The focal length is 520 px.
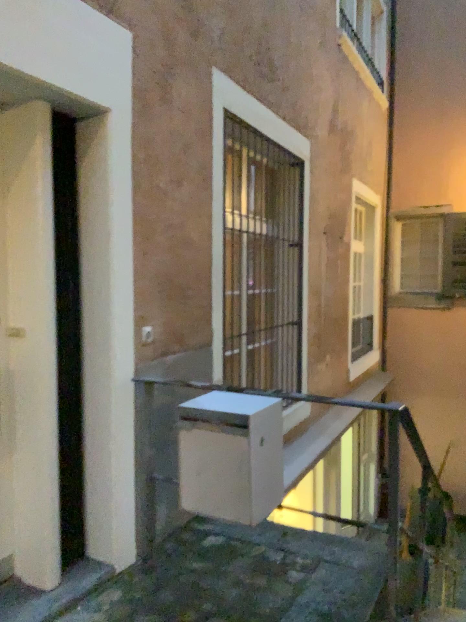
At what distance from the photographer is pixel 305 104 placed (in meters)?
4.55

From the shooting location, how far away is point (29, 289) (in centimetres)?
214

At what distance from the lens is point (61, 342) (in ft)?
7.17

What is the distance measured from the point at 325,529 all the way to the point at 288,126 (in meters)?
3.00

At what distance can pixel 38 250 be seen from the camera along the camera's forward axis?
2.11 meters

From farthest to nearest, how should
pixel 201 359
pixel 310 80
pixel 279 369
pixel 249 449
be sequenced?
1. pixel 310 80
2. pixel 279 369
3. pixel 201 359
4. pixel 249 449

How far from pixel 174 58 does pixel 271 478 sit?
6.90 ft

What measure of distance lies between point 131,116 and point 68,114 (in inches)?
11.2

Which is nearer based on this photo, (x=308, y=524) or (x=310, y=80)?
(x=308, y=524)

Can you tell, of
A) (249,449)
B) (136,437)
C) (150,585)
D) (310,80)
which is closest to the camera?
(249,449)

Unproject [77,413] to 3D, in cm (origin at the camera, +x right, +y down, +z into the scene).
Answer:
(-70, 49, 237)

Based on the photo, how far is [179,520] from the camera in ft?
9.22

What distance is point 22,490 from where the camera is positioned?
2.16 meters

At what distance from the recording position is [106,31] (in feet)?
7.21

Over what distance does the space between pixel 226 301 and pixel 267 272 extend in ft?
2.30

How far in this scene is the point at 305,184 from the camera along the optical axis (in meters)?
4.59

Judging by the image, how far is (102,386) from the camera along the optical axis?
7.76 ft

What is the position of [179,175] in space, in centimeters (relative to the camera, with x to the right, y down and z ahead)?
(-28, -68, 276)

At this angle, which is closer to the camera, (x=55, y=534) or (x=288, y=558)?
(x=55, y=534)

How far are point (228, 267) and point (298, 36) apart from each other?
2.35 meters

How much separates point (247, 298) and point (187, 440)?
1741 mm

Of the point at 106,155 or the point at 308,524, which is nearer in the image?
the point at 106,155

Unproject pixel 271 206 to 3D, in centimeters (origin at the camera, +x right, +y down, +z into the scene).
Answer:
(30, -74, 394)
